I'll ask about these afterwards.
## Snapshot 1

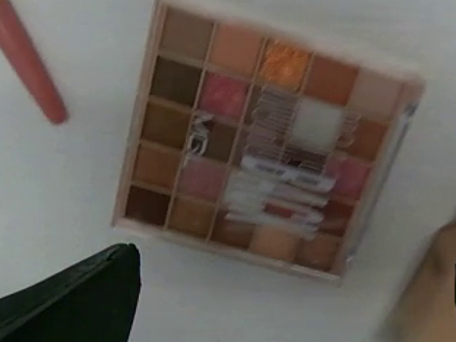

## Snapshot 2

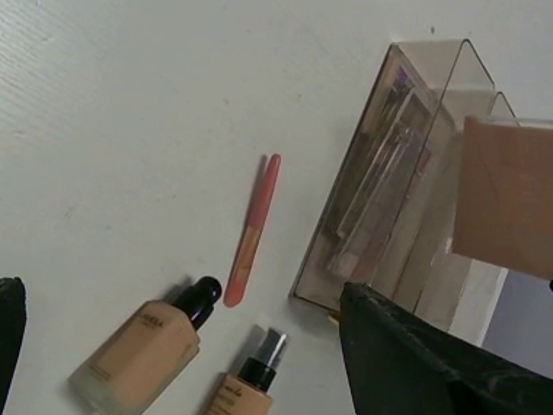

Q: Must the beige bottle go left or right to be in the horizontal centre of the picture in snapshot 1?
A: left
